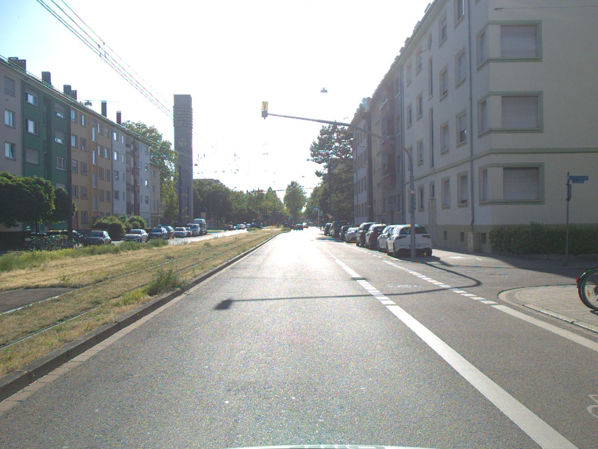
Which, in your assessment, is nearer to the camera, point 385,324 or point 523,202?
point 385,324

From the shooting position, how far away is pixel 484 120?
94.9ft

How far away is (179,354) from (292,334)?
1811mm

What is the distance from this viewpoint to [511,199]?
2746 cm

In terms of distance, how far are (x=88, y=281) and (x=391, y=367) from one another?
11.5 meters

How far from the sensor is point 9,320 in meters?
10.0

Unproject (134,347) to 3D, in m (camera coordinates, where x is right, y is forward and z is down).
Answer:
(-2.07, 7.60, 1.47)

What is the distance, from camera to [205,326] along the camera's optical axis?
914 cm

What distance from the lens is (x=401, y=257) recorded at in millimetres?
26490

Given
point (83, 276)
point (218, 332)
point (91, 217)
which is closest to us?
point (218, 332)

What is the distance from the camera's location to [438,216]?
124 feet

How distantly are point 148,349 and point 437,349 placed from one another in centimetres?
359

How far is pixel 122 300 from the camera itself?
11.2 meters

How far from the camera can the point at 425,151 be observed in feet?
135

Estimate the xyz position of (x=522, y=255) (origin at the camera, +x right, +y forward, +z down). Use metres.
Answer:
(9.04, 24.29, 1.18)

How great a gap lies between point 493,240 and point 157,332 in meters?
21.1

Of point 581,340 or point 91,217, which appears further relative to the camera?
point 91,217

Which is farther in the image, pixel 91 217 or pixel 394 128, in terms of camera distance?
pixel 91 217

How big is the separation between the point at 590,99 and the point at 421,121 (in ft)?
51.1

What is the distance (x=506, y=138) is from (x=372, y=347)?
2243cm

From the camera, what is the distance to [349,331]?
28.5ft

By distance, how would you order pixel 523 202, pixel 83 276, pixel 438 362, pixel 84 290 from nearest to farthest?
1. pixel 438 362
2. pixel 84 290
3. pixel 83 276
4. pixel 523 202

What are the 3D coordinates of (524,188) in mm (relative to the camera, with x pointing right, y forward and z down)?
(10140, 27025, -1544)
